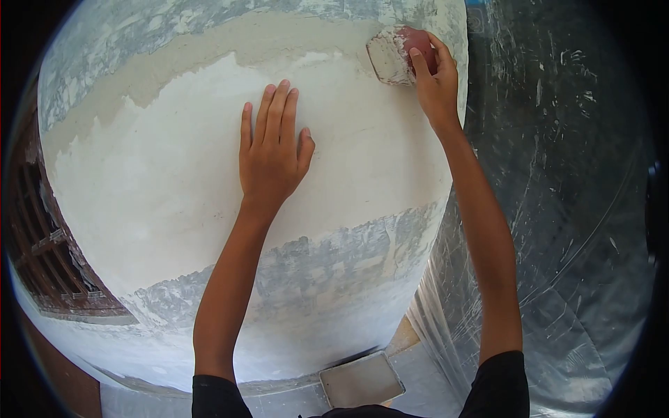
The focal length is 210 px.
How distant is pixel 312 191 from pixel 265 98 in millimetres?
165

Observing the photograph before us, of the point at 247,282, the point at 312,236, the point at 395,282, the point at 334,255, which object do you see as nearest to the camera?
the point at 247,282

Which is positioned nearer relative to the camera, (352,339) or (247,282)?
(247,282)

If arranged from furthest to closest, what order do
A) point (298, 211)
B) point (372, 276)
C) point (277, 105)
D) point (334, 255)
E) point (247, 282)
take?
point (372, 276) → point (334, 255) → point (298, 211) → point (247, 282) → point (277, 105)

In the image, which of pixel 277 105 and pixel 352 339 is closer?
pixel 277 105

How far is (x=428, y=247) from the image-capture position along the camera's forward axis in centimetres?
55.6

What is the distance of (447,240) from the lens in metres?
0.65

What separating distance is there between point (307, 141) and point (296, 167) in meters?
0.04

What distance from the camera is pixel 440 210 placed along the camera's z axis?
0.48 m

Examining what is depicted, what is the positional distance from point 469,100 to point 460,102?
0.183 ft

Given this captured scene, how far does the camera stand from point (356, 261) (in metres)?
0.47

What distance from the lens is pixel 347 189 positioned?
36.7 centimetres

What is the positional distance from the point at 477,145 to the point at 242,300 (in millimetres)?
563

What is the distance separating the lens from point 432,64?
0.736ft

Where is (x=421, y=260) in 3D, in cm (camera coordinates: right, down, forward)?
(25.6, 13.4, 57.9)

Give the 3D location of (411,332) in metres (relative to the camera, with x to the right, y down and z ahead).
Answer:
(0.612, 0.932, 1.427)

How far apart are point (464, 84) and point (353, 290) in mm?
554

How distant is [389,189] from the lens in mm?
397

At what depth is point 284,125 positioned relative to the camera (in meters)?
0.24

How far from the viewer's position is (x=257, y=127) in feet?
0.80

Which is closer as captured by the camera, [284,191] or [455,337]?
[284,191]

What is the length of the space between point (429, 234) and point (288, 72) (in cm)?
48.6

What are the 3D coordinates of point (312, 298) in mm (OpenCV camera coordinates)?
(-53, 208, 500)
